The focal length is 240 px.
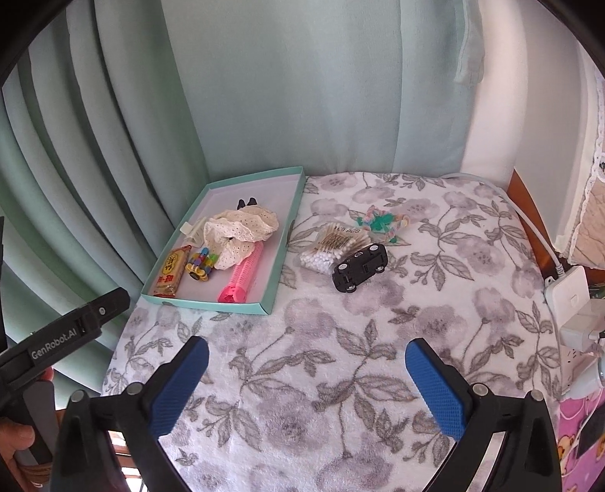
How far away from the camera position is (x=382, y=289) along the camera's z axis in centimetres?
26.1

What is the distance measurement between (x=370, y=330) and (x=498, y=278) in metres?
0.186

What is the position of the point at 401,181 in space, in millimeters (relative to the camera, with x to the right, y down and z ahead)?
(177, -120, 390)

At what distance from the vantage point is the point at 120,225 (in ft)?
1.044

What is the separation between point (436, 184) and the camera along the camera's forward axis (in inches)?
14.31

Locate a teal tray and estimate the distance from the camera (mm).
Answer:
(208, 304), 273 mm

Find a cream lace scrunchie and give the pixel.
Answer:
(239,230)

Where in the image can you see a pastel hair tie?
(382, 220)

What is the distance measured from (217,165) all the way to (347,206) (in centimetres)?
30.6

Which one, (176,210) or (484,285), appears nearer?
(484,285)

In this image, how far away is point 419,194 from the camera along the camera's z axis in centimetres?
35.8

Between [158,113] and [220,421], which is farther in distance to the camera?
[158,113]

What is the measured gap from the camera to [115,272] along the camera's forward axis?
320mm

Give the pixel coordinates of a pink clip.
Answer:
[241,278]

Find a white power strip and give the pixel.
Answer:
(574,302)

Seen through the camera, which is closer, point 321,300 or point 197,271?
point 321,300

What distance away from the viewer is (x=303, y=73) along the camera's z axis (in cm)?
29.8

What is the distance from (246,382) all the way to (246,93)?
0.428 metres

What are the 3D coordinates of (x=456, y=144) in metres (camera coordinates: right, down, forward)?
(0.263, -0.184, 0.321)

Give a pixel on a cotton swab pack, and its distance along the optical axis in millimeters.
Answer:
(331,247), 280 millimeters

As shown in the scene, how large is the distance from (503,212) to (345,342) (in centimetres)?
34.2

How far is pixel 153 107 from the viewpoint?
30.9 centimetres

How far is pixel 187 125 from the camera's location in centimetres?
40.0
